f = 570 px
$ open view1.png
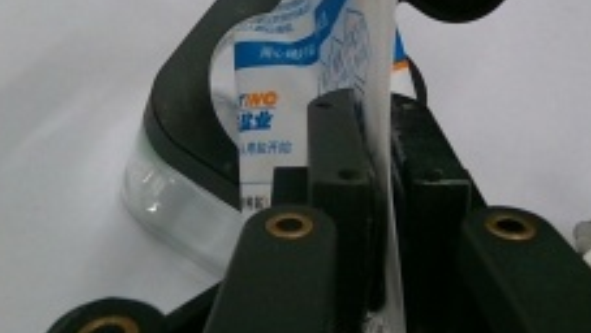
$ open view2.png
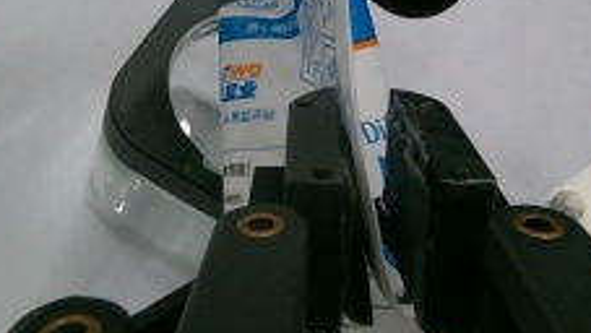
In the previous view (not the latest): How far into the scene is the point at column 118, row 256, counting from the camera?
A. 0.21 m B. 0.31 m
A
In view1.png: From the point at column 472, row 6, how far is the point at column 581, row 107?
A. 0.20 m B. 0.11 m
A
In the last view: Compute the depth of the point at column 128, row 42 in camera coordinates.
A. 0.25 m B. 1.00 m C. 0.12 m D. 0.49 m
A
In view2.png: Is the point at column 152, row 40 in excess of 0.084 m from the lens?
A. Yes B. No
A
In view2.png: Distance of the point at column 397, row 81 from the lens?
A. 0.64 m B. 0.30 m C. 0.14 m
B
